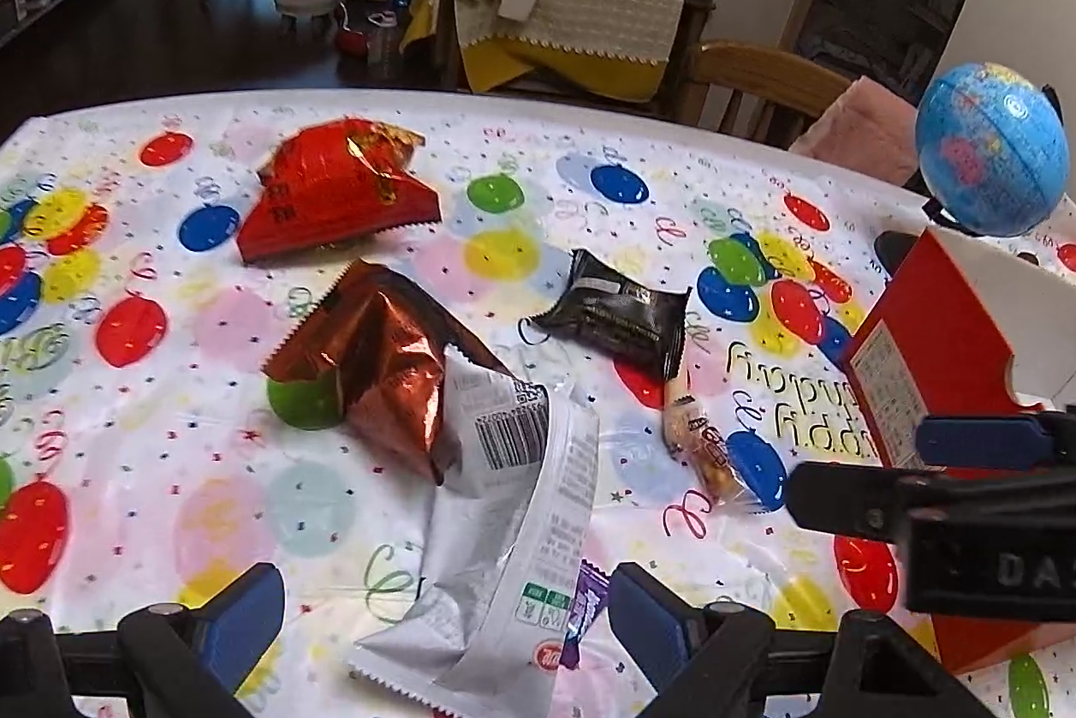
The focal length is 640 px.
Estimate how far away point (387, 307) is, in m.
0.233
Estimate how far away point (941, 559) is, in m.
0.101
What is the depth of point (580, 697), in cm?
20.9
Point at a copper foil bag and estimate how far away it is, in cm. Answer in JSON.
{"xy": [370, 350], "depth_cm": 23.5}
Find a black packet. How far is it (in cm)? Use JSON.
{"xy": [636, 322], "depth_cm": 29.7}
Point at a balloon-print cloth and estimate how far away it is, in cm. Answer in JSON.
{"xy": [51, 419], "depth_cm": 24.9}
